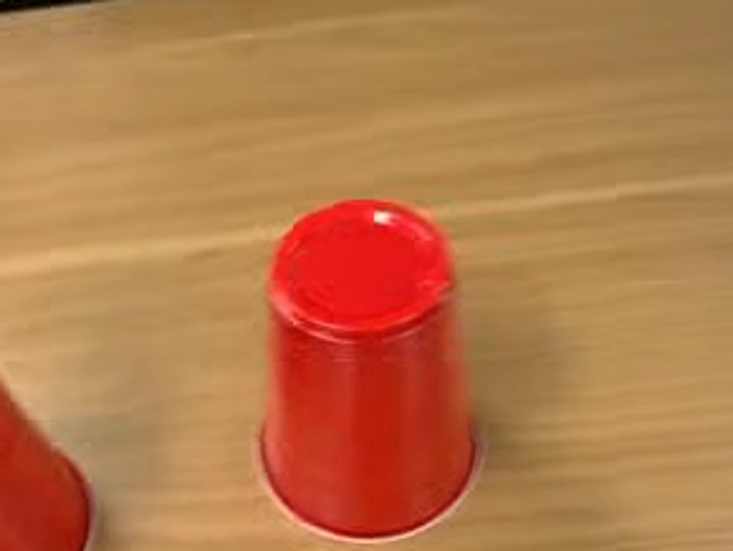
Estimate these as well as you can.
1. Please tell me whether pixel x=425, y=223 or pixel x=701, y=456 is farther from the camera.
Pixel x=701, y=456
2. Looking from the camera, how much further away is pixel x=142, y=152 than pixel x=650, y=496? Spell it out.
One hundred fifty-five millimetres
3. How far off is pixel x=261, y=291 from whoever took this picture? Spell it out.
Four hundred eighty-eight millimetres
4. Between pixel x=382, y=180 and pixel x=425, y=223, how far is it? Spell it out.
One hundred eighty-six millimetres
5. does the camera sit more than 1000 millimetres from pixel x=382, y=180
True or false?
False
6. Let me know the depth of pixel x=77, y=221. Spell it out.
Five hundred twenty-six millimetres
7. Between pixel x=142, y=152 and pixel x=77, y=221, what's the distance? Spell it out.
Sixty millimetres
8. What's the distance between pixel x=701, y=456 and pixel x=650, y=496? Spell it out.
Thirty-one millimetres
